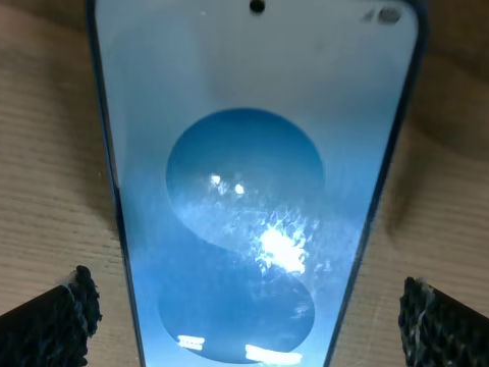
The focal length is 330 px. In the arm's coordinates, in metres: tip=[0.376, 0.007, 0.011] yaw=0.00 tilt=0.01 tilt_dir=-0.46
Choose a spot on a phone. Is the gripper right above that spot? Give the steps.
Phone: pixel (254, 184)
Where the gripper would land: (248, 272)
Gap right in the picture ≈ 0.002 m
Gap up in the picture ≈ 0.032 m
Picture right, in the arm's axes = (cos(yaw), sin(yaw)) = (cos(0.00), sin(0.00)) = (1.000, 0.000)
Picture up, in the arm's axes = (-sin(yaw), cos(yaw)) = (0.000, 1.000)
Move = gap right · picture right + gap up · picture up = 0.002 · (1.000, 0.000) + 0.032 · (0.000, 1.000) = (0.002, 0.032) m
Goal = tip + move = (0.376, 0.007) + (0.002, 0.032) = (0.378, 0.039) m
Length of the move = √(0.002² + 0.032²) = 0.032 m
Lined up (within 0.02 m)? 0.032 ≥ 0.02, so no
